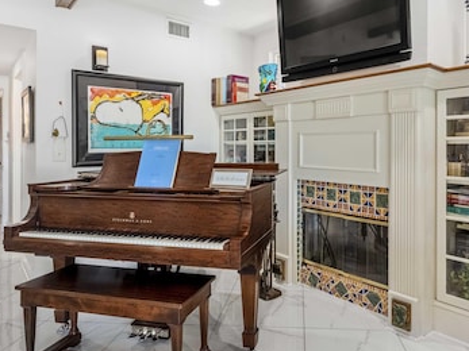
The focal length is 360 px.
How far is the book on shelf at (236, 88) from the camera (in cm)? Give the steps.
Opposite edges: (236, 74), (236, 103)
True size ≈ 31.5 cm
Size in pixels = 103 - 74 = 29 px
Distance = focal length · true size / size in pixels = 360 · 31.5 / 29 = 391.0 cm
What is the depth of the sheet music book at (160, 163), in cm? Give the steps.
Opposite edges: (157, 139), (157, 189)
True size ≈ 30.6 cm
Size in pixels = 189 - 139 = 50 px
Distance = focal length · true size / size in pixels = 360 · 30.6 / 50 = 220.3 cm
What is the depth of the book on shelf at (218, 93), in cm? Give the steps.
Opposite edges: (218, 77), (218, 106)
True size ≈ 33.2 cm
Size in pixels = 106 - 77 = 29 px
Distance = focal length · true size / size in pixels = 360 · 33.2 / 29 = 412.1 cm
